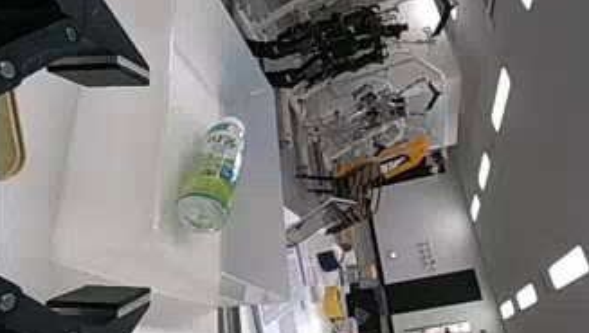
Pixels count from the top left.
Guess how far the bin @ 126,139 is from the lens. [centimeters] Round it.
29 centimeters
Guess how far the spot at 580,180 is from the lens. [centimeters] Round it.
348 centimeters
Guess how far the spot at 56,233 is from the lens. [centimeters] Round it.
28 centimeters
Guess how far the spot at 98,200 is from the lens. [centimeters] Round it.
28 centimeters
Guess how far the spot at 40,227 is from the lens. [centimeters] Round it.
28 centimeters
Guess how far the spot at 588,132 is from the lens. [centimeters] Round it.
326 centimeters
